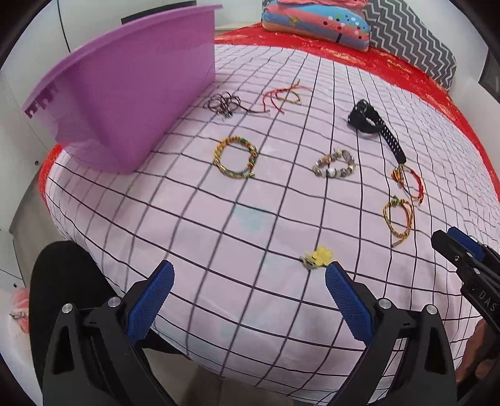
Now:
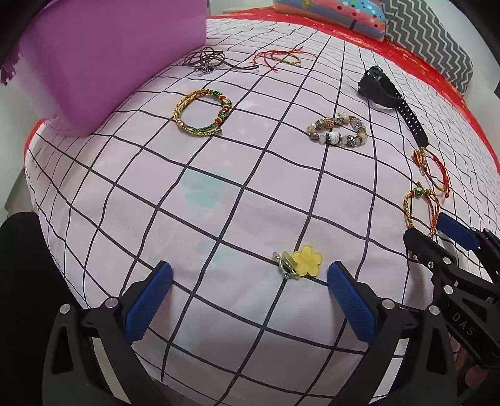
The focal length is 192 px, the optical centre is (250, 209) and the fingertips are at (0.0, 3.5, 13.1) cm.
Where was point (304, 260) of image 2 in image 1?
[320, 255]
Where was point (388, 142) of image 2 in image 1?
[372, 167]
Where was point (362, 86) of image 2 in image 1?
[351, 119]
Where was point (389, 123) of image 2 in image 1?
[373, 149]
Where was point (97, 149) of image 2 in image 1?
[151, 187]
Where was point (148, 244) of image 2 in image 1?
[217, 258]
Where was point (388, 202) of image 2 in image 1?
[372, 213]
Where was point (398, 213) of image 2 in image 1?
[380, 219]
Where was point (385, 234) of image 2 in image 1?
[372, 234]
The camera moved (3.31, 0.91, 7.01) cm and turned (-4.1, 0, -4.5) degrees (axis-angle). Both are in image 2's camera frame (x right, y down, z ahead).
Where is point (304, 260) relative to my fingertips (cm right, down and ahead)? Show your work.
Match in image 1: (320, 255)
Lens distortion: too large to triangulate
Depth ≈ 10.9 cm
Right of the camera ≈ 3.3 cm
Down from the camera ≈ 3.1 cm
Offset = (right, down, depth) − fingertips = (3.3, 3.1, 10.9) − (0.0, 3.5, 13.1) = (3.3, -0.4, -2.2) cm
Is that point where the fingertips would close? maybe
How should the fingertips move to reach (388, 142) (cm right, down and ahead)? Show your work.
Match in image 1: (372, 167)
Lens distortion: too large to triangulate
Depth ≈ 16.0 cm
Right of the camera ≈ 15.1 cm
Down from the camera ≈ -7.3 cm
Offset = (right, down, depth) − fingertips = (15.1, -7.3, 16.0) − (0.0, 3.5, 13.1) = (15.1, -10.8, 2.9) cm
Is that point where the fingertips would close? no
